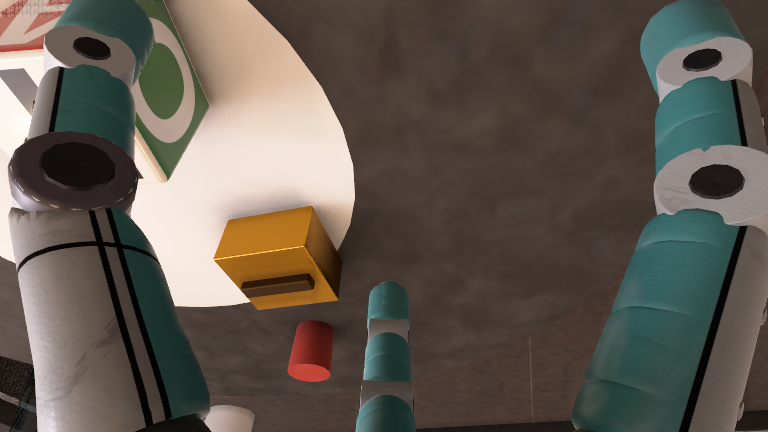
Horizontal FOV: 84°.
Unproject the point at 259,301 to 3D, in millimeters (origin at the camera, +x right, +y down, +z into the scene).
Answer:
(-127, 87, 435)

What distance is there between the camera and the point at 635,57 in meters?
0.290

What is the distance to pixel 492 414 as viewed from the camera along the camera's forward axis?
2.326 m

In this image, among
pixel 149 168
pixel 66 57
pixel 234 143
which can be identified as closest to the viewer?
pixel 66 57

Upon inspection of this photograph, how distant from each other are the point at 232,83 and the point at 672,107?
29.9cm

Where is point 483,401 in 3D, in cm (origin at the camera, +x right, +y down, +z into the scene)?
(51.1, 95.3, 219.4)

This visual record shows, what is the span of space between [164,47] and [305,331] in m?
0.381

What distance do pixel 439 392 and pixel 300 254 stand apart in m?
1.973

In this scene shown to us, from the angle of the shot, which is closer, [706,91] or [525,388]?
[706,91]

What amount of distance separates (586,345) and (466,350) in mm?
1364

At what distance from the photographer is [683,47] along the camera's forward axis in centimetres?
7.8

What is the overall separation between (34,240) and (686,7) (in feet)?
0.380

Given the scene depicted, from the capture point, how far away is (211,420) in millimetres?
2298

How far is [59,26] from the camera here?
0.247 feet

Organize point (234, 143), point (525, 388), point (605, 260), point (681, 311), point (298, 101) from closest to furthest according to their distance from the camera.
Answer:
point (681, 311) → point (298, 101) → point (234, 143) → point (605, 260) → point (525, 388)

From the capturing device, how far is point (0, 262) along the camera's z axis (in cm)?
48.5

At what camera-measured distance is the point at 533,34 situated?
0.920 feet

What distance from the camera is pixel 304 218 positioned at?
0.391 m

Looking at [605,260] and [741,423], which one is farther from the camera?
[741,423]

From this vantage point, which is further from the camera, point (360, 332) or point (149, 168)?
point (360, 332)

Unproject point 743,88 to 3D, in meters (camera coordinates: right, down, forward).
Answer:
(0.058, -0.020, 0.068)

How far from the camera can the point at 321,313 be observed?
54.5cm

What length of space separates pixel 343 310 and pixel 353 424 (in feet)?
7.438
